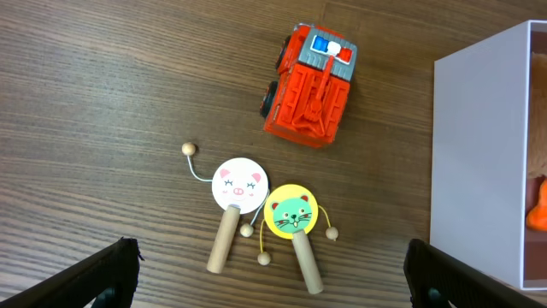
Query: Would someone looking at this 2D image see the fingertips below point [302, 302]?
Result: no
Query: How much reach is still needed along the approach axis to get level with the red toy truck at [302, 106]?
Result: roughly 12.1 centimeters
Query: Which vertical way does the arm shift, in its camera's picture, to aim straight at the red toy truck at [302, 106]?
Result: up
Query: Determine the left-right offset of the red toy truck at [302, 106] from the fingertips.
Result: 2.1 centimeters right
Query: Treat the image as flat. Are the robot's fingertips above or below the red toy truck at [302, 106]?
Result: below
